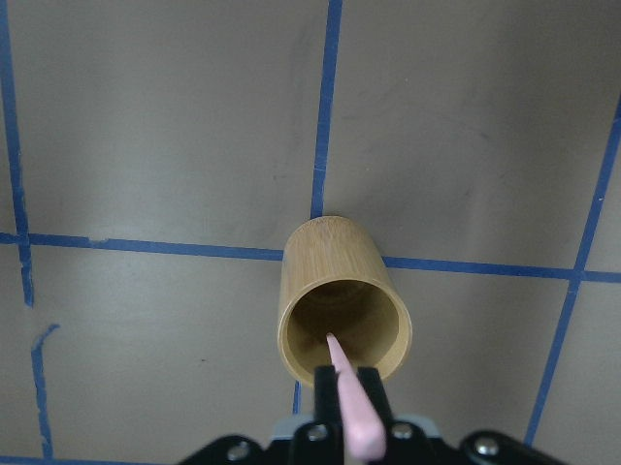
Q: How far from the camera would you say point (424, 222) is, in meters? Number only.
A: 0.383
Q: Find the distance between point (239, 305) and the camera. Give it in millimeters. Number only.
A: 402
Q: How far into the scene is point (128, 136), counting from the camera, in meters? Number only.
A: 0.354
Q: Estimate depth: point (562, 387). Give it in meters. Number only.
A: 0.439
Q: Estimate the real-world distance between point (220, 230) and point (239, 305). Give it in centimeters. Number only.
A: 7.2
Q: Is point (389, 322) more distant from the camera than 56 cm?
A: Nope
